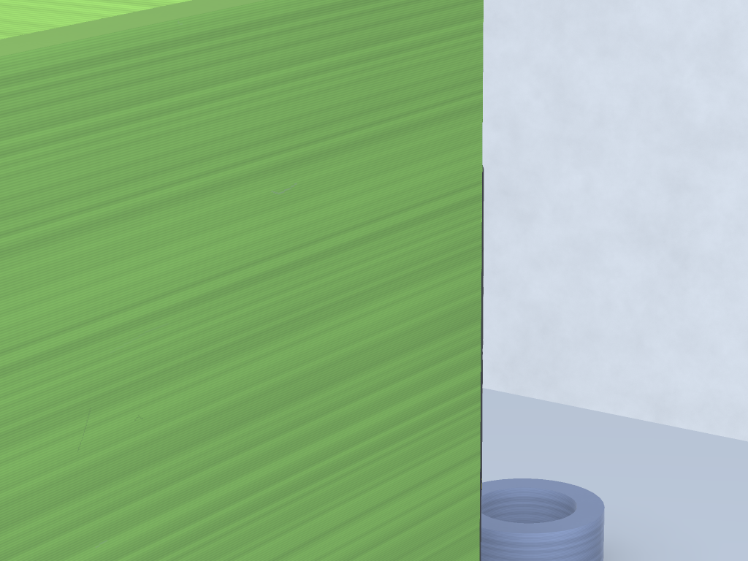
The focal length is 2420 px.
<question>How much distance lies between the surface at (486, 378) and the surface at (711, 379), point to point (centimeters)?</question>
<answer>32.2 centimeters</answer>
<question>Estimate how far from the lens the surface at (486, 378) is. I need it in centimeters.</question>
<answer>334.0 centimeters</answer>
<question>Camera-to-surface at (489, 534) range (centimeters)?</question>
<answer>74.3 centimeters</answer>
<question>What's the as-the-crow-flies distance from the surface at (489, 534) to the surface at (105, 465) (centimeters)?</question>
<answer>32.6 centimeters</answer>
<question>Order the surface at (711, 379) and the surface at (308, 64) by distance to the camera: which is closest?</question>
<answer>The surface at (308, 64)</answer>
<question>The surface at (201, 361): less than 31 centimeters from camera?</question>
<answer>No</answer>
